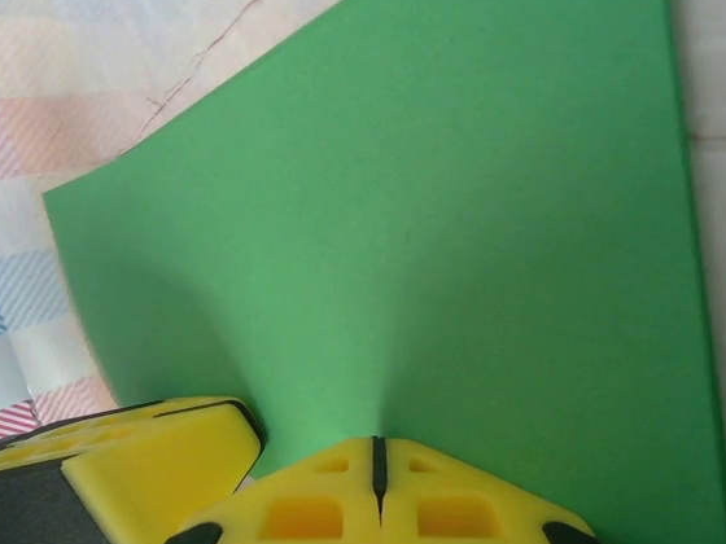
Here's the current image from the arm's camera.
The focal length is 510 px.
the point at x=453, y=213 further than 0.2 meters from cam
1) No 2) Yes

1

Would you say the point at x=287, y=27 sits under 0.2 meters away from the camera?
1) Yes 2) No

1

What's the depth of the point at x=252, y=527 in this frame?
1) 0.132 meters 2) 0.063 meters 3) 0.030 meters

2

